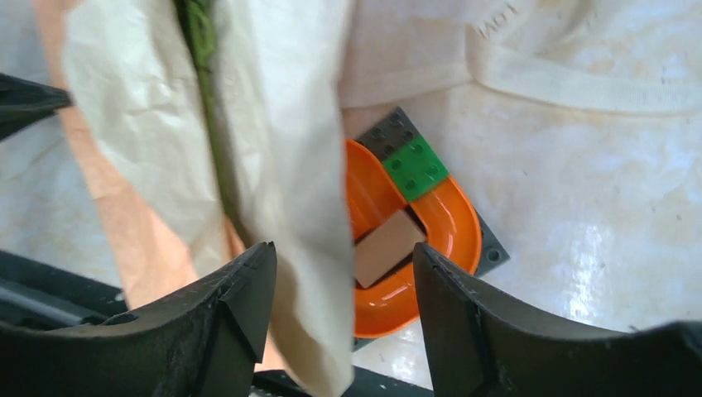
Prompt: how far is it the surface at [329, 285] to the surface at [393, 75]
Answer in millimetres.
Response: About 175 millimetres apart.

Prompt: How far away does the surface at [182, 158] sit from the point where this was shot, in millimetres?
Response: 261 millimetres, roughly.

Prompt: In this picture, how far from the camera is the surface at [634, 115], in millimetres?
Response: About 216 millimetres.

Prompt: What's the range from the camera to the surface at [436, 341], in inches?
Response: 4.3 inches from the camera.

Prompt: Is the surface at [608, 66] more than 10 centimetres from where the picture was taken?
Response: yes

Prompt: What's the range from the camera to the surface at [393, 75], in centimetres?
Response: The depth is 26.6 centimetres.

